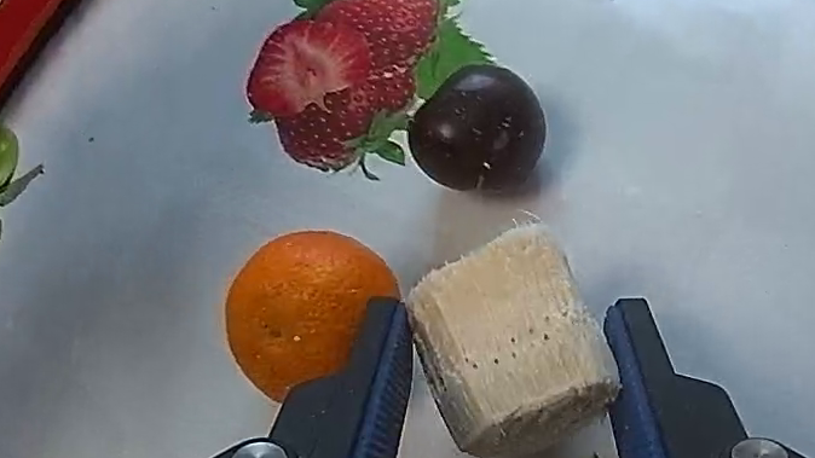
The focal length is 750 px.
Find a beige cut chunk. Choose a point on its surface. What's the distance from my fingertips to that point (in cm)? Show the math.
Where the fingertips would meet: pixel (508, 333), depth ≈ 12.9 cm
Beige cut chunk: pixel (519, 366), depth ≈ 10.6 cm
Forward = object depth - fingertip depth = 10.6 - 12.9 = -2.3 cm
Right of the fingertips ≈ 0.1 cm
Down from the fingertips ≈ -0.1 cm
Total distance = √(forward² + right² + down²) = √((-2.3)² + 0.1² + (-0.1)²) = 2.3 cm
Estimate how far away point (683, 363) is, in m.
0.13
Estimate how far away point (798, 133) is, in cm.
15.1
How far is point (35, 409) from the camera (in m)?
0.16
